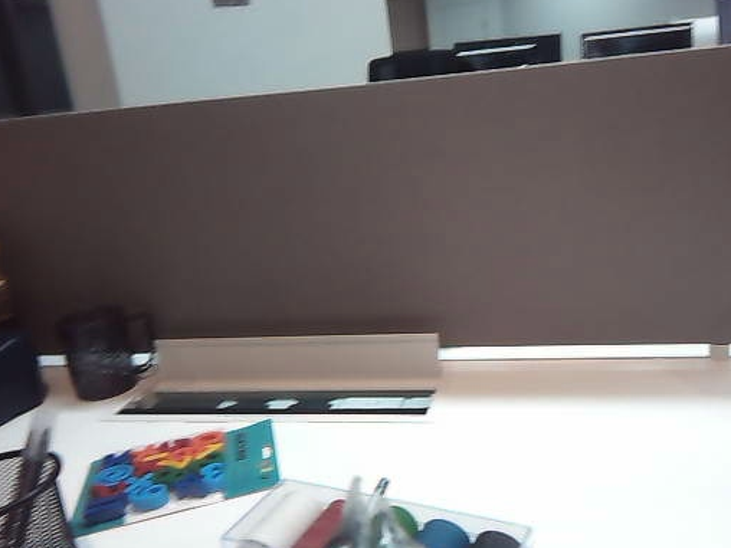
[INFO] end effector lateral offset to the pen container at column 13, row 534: left: 27.0 centimeters
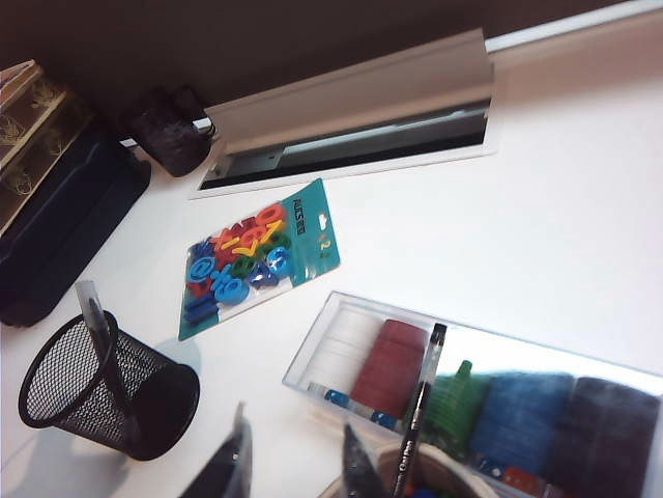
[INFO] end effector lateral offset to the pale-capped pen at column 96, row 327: left: 17.3 centimeters
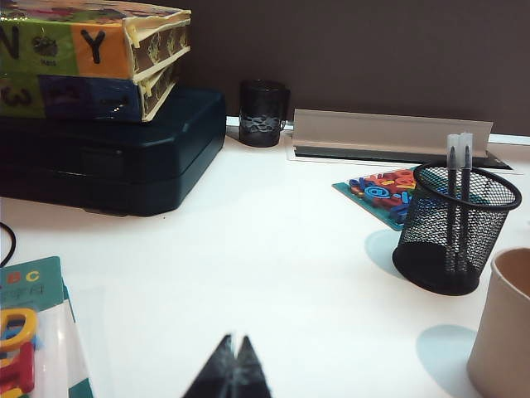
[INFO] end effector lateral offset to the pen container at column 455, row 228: right: 16.7 centimeters
